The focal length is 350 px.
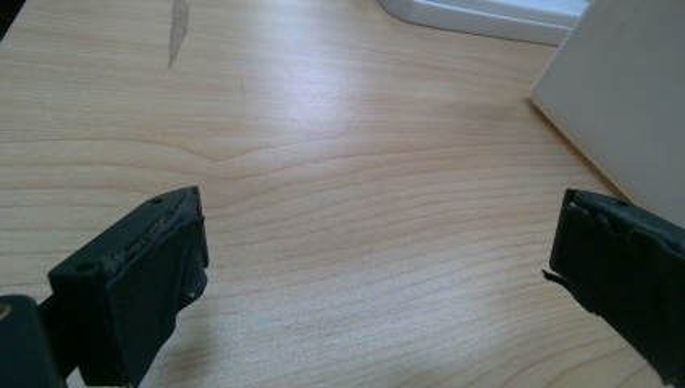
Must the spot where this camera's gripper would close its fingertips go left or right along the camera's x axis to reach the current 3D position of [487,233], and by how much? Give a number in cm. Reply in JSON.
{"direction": "right", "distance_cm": 5.2}

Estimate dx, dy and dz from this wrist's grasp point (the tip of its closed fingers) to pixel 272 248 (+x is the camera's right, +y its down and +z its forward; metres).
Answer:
(-0.034, 0.016, 0.008)

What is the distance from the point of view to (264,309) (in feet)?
0.349

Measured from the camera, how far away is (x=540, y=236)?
156mm

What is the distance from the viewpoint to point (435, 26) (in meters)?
0.276

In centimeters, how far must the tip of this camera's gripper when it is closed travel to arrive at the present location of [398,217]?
3.5

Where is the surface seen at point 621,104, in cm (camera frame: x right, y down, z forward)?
(14.6, -4.7, 18.2)

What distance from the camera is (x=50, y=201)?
0.364ft

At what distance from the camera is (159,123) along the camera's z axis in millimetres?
143

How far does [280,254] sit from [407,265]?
0.046 m

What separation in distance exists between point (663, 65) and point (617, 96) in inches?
0.86

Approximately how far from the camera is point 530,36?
0.992 feet

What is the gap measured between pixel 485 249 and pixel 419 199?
0.111ft

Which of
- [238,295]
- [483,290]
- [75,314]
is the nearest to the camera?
[75,314]

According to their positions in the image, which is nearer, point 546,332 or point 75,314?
point 75,314

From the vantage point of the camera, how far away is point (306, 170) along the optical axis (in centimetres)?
14.7

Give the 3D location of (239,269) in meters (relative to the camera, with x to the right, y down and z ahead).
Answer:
(-0.033, 0.024, 0.113)

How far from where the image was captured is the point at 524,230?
0.513 ft

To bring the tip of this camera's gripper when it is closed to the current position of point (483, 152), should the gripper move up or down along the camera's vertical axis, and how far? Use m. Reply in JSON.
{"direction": "up", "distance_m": 0.024}

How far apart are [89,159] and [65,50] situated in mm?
70

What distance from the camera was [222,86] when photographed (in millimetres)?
167

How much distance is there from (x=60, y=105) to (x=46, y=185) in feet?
0.134

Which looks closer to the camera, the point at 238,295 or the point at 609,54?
the point at 238,295

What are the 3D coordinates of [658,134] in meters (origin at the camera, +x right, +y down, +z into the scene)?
(0.153, -0.029, 0.169)

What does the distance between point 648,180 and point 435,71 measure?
13.1cm

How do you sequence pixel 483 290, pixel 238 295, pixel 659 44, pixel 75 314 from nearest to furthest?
pixel 75 314, pixel 238 295, pixel 483 290, pixel 659 44
